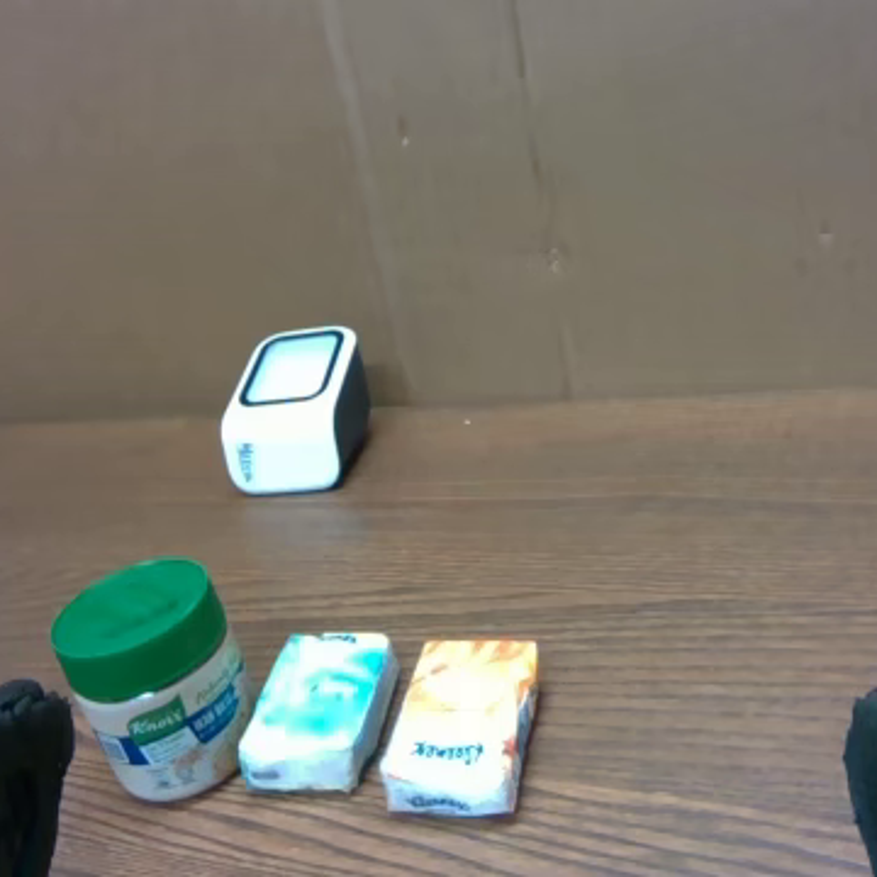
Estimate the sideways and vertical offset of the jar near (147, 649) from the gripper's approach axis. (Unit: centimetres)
left by 12.8 centimetres, then down by 13.2 centimetres
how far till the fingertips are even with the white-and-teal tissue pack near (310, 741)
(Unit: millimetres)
170 millimetres
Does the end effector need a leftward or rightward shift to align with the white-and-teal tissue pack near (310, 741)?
left
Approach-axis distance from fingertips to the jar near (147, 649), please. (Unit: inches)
6.7 inches
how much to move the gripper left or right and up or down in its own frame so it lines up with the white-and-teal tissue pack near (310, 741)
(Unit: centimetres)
left by 6.8 centimetres, then down by 17.7 centimetres
